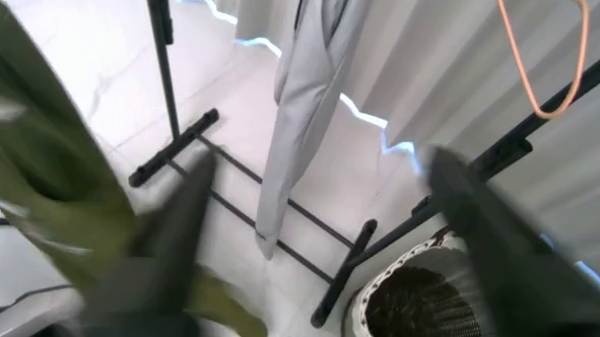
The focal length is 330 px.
distance camera to the spot at pixel (568, 197): 1080 mm.
distance camera to the spot at pixel (169, 126): 1187 mm.
distance camera to the spot at pixel (399, 14): 1047 mm.
distance camera to the spot at pixel (428, 319): 1013 mm.
distance camera to the spot at pixel (417, 25): 1029 mm.
distance camera to the spot at pixel (133, 48): 1335 mm.
